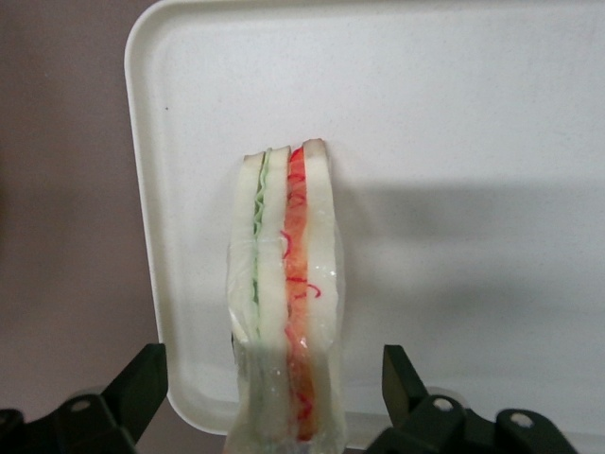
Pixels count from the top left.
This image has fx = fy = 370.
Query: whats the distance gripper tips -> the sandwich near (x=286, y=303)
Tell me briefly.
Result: About 1.0 inches from the sandwich near (x=286, y=303).
